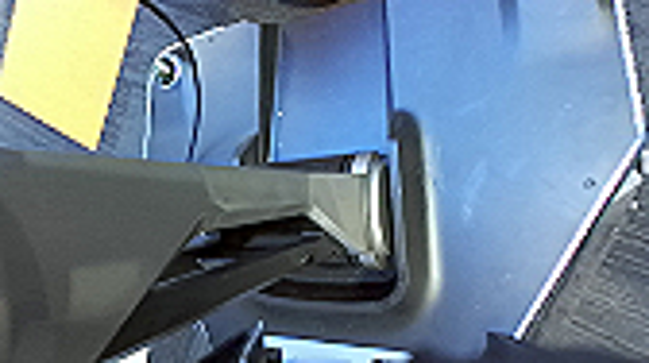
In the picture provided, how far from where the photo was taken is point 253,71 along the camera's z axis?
1.635 feet

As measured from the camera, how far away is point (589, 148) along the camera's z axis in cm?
33.0

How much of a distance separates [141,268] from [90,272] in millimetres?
18

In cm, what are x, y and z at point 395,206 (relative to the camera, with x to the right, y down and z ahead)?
(8.7, 2.4, 36.3)

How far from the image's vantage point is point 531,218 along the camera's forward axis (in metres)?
0.341

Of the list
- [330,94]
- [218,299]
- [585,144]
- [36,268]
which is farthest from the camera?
[330,94]

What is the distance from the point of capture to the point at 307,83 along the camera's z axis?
0.496m

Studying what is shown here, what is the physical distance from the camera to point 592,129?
0.331 meters

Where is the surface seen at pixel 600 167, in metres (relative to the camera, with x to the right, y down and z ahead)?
(0.276, -0.016, 0.324)

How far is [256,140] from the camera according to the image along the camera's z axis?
484 mm

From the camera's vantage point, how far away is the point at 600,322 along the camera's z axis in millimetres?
532

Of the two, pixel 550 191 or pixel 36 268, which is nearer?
pixel 36 268

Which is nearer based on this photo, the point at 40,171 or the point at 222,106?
the point at 40,171

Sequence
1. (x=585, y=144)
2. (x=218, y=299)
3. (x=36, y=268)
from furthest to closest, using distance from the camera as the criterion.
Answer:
(x=585, y=144)
(x=218, y=299)
(x=36, y=268)

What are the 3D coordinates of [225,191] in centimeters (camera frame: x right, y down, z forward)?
(-4.4, 0.3, 16.8)

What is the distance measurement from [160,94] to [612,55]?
60.0 centimetres

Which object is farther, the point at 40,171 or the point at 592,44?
the point at 592,44

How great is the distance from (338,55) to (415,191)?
0.230 metres

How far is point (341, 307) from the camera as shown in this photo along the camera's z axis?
0.383 m

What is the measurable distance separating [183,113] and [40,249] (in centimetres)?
48.8

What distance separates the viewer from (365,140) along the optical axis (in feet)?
1.468

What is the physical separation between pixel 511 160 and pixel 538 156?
0.025m

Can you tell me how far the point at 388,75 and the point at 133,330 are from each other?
405 mm
